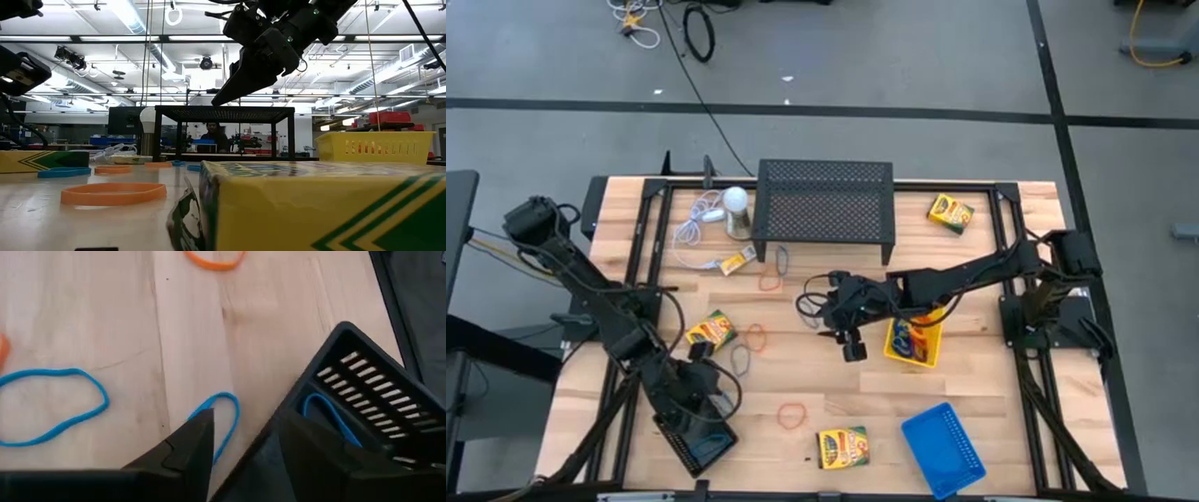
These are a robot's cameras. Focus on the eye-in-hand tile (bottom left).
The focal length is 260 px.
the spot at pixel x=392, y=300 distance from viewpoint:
0.240 m
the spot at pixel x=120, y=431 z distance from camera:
0.160 m
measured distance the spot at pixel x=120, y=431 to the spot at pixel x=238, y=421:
0.077 m
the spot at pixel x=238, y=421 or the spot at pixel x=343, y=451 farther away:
the spot at pixel x=238, y=421
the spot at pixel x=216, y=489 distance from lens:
0.163 m
